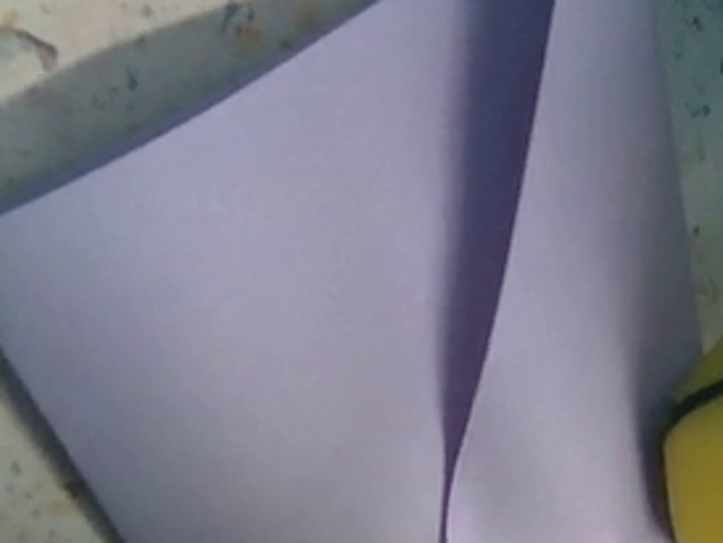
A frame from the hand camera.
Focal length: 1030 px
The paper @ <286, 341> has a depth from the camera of eight centimetres.
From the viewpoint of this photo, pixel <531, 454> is nine centimetres away.
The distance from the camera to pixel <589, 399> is ten centimetres.
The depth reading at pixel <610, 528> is ten centimetres.
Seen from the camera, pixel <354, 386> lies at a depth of eight centimetres.
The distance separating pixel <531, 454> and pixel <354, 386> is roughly two centimetres.
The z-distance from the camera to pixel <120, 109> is eight centimetres.
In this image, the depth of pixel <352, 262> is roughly eight centimetres.
